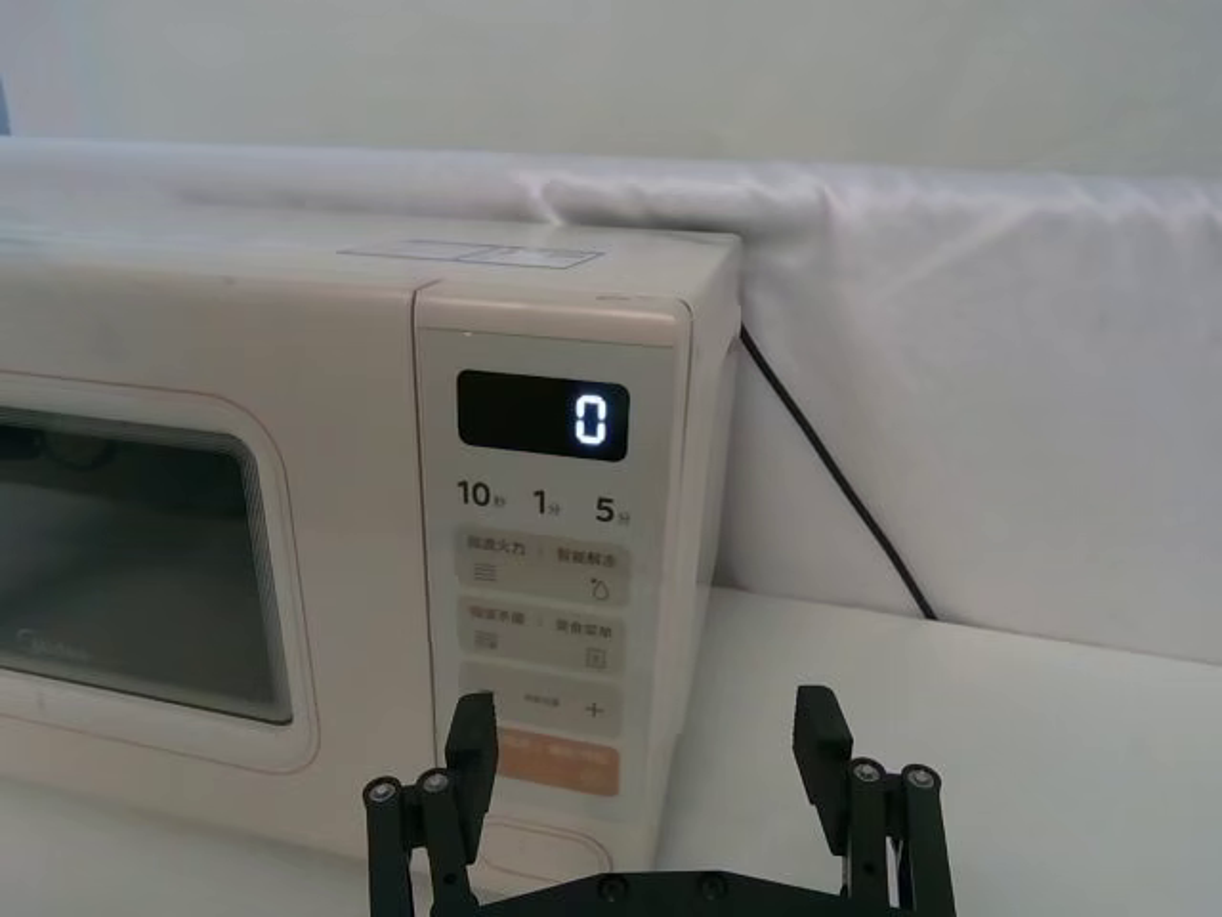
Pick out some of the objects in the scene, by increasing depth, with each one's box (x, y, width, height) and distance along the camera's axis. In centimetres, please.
white microwave oven: [0, 201, 739, 691]; 25.3 cm
white cloth: [0, 141, 1222, 520]; 45.4 cm
white cloth: [0, 0, 1222, 178]; 48.3 cm

